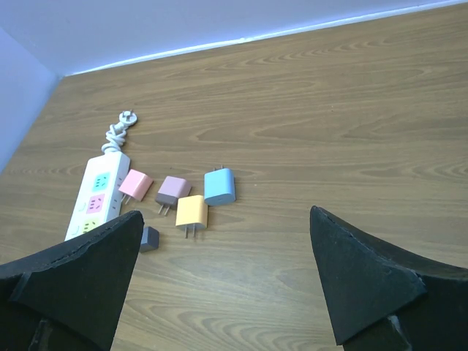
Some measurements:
will need to grip the blue plug located at x=220, y=188, how wide is it
Give it in centimetres. Answer: 4.3 cm
Nearer to camera: the blue plug located at x=220, y=188, or the white power strip located at x=98, y=204? Answer: The blue plug
